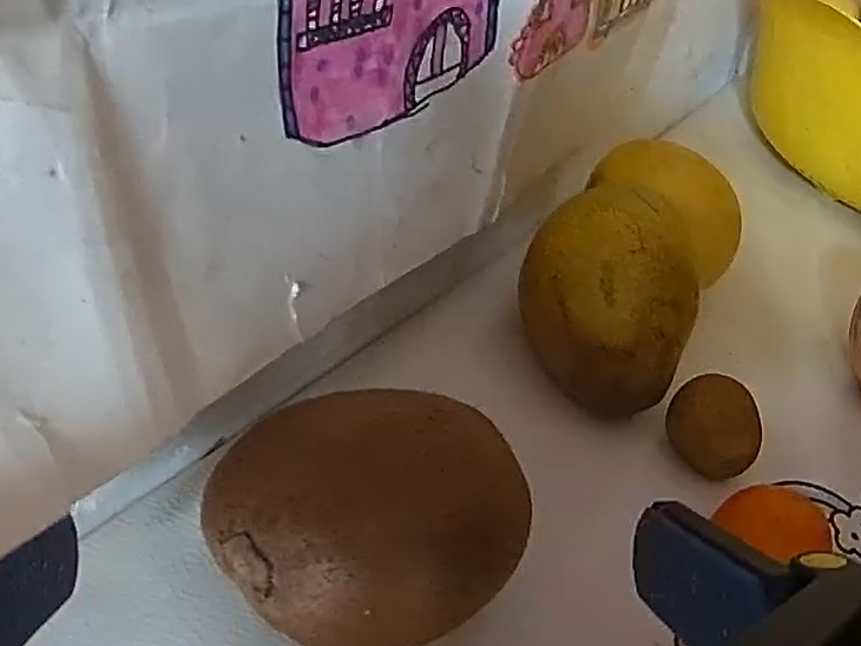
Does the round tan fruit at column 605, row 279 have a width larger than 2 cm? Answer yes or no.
Yes

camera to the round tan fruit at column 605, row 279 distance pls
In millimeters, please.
About 225 mm

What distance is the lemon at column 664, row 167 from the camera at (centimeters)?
About 27.5 cm

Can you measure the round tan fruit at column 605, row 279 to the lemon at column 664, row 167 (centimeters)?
About 7.2 cm

